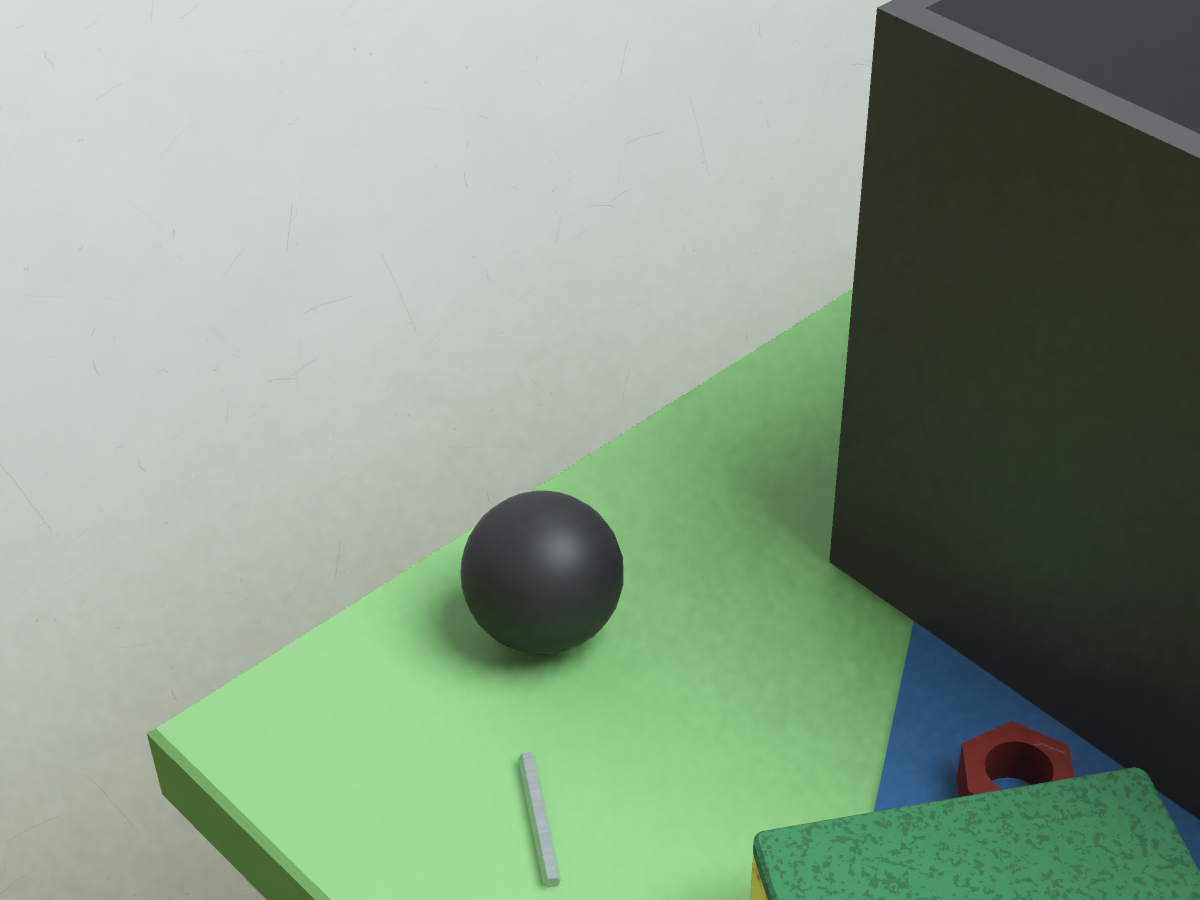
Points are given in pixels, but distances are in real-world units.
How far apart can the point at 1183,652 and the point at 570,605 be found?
148 mm

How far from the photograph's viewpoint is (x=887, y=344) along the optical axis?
1.559 feet

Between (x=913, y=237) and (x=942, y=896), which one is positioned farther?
(x=913, y=237)

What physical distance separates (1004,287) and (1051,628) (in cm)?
9.3

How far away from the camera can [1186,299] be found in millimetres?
396

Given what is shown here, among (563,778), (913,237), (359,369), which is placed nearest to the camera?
(913,237)

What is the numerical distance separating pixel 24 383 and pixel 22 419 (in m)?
0.017

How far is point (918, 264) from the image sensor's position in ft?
1.487

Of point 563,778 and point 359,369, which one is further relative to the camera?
point 359,369

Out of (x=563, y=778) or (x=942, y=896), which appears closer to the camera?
(x=942, y=896)

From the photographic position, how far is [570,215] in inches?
38.72

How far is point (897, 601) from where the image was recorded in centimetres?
52.1

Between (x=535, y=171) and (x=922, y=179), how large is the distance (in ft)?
1.723

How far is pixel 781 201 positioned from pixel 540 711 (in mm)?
658

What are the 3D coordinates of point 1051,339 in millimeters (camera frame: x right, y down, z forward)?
(101, -25, 431)

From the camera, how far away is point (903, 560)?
1.675ft

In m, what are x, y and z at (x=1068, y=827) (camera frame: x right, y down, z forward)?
(0.103, 0.083, 0.423)

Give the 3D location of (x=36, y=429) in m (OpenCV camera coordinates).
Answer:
(-0.235, -0.009, 0.805)

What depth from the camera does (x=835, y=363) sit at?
1.988ft

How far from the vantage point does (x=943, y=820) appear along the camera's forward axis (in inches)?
16.74

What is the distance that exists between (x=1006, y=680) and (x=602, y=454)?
0.462 ft

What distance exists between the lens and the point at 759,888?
423 millimetres

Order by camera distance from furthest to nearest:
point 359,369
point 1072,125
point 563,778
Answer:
point 359,369 → point 563,778 → point 1072,125
